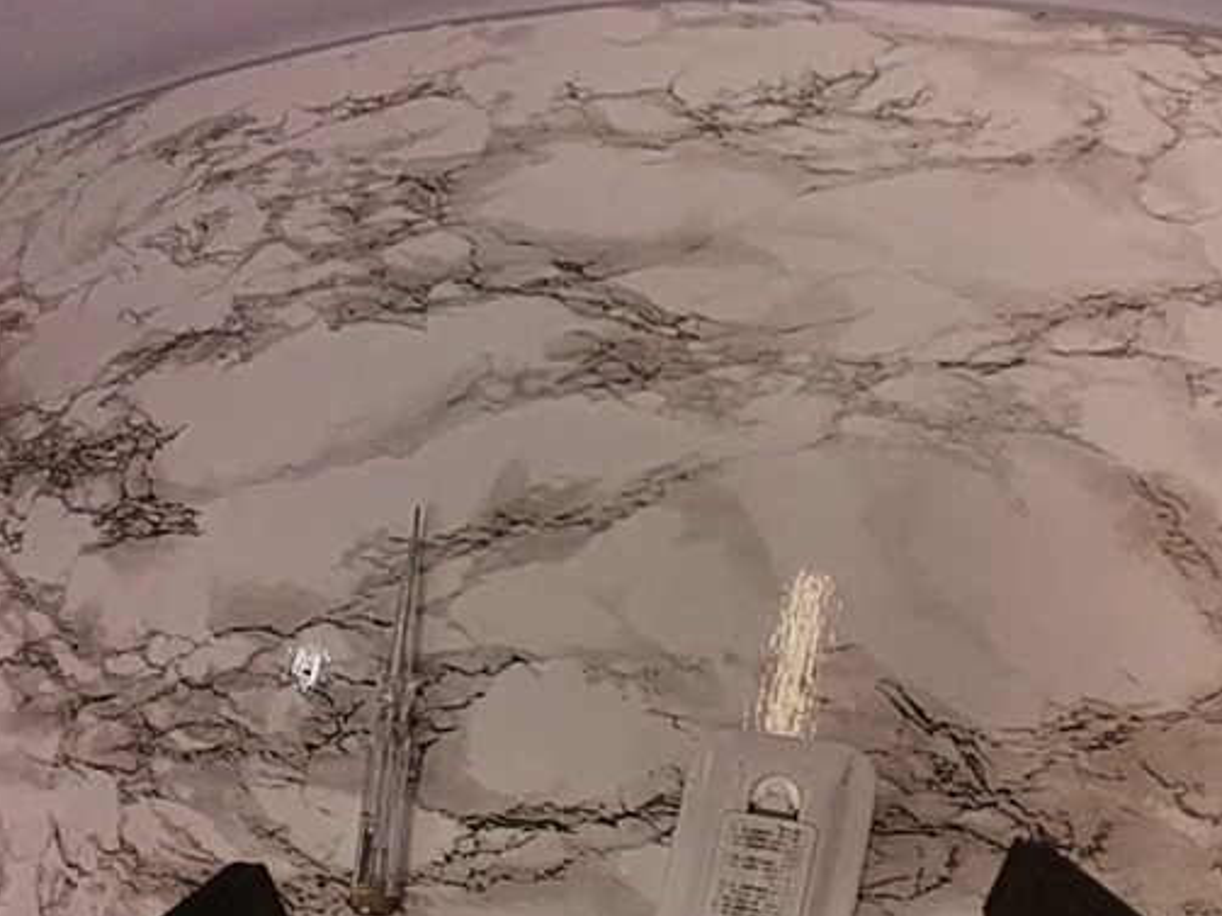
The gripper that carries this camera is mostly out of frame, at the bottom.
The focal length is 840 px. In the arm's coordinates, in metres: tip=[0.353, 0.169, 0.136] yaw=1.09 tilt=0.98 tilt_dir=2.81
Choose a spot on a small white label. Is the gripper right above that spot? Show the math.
Small white label: at (764, 861)
Spot straight below the gripper: (730, 909)
Offset right in the image ≈ 0.009 m
Offset up in the image ≈ 0.011 m
Image right, in the arm's axes = (cos(yaw), sin(yaw)) = (cos(1.09), sin(1.09)) = (0.462, 0.887)
Image up, in the arm's axes = (-sin(yaw), cos(yaw)) = (-0.887, 0.462)
Move = offset right * image right + offset up * image up = 0.009 * (0.462, 0.887) + 0.011 * (-0.887, 0.462) = (-0.006, 0.013) m
New position = tip + move = (0.353, 0.169) + (-0.006, 0.013) = (0.347, 0.182) m
Length of the move = sqrt((-0.006)^2 + 0.013^2) = 0.014 m
Lined up (within 0.02 m)? 0.014 < 0.02, so yes
